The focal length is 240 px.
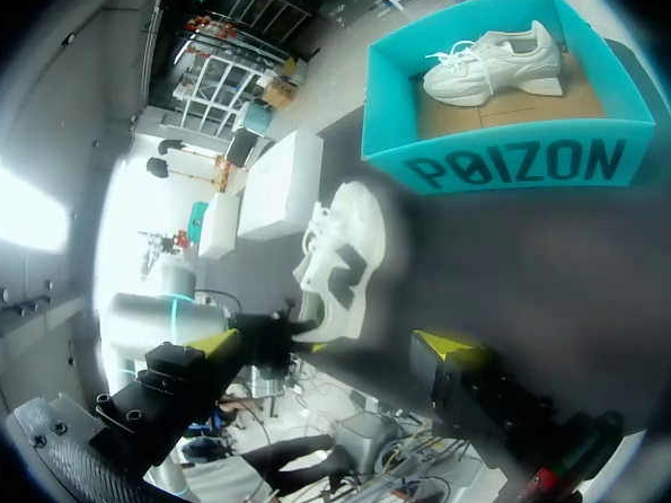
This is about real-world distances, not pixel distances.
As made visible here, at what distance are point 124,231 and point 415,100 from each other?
15.354 ft

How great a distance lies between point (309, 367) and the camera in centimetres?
179.1

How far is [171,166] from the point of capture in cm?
361.3

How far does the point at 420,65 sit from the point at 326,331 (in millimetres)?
564

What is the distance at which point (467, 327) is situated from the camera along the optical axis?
31.5 cm

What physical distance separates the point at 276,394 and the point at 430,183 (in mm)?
2337

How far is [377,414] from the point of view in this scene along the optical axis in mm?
1077

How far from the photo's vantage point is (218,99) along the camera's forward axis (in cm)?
322.1

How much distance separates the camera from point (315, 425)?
162.0cm

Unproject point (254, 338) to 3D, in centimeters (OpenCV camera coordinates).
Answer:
(-11.8, 12.9, 31.9)

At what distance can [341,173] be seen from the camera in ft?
1.955

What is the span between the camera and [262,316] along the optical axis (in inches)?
14.38

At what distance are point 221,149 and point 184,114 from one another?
116.7cm

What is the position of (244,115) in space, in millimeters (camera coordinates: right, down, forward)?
(-1402, -2099, 3055)

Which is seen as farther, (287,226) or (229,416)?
(229,416)

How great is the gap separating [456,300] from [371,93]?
0.364 meters

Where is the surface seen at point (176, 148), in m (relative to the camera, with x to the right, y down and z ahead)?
(-3.104, -2.013, 3.581)

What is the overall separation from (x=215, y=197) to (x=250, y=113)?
2.726 metres

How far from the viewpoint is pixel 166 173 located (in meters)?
3.408

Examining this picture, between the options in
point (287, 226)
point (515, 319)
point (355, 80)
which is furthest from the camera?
point (355, 80)

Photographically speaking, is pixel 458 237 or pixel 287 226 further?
pixel 287 226

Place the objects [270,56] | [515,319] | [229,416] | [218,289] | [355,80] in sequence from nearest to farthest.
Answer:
[515,319] → [218,289] → [355,80] → [229,416] → [270,56]

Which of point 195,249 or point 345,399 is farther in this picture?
point 195,249
